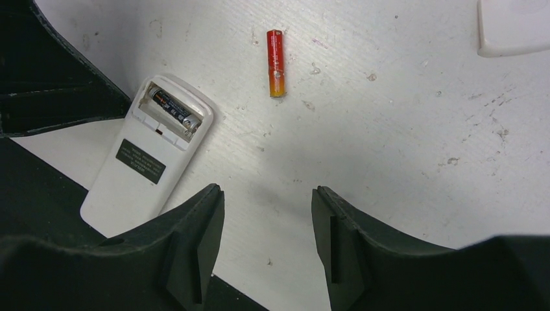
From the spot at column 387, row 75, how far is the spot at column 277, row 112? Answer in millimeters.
76 millimeters
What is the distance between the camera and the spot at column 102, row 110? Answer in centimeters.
19.0 centimeters
